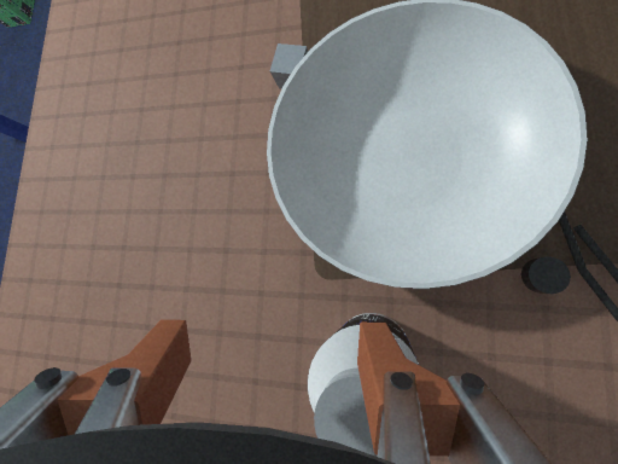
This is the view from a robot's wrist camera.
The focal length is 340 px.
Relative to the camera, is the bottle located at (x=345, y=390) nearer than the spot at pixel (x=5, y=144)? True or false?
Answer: True
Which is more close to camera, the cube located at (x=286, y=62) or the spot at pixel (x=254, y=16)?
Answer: The cube located at (x=286, y=62), it seems.
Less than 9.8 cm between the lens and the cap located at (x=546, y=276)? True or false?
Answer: False
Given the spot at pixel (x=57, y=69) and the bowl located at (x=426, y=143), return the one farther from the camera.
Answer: The spot at pixel (x=57, y=69), by depth.
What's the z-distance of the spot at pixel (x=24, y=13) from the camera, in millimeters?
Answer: It's 1353 mm away.
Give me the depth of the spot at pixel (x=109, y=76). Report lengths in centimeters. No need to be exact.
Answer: Depth: 34 cm.
